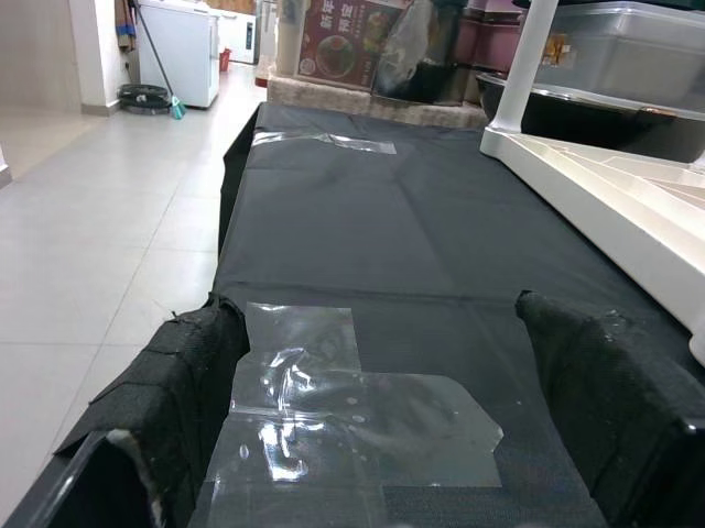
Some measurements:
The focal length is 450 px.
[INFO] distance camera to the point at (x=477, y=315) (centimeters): 27
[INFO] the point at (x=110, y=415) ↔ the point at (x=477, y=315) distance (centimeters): 23
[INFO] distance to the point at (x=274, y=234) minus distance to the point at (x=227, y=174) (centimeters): -50
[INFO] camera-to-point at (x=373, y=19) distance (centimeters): 102
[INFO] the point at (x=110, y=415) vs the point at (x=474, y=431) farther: point at (x=474, y=431)
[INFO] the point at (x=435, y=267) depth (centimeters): 31
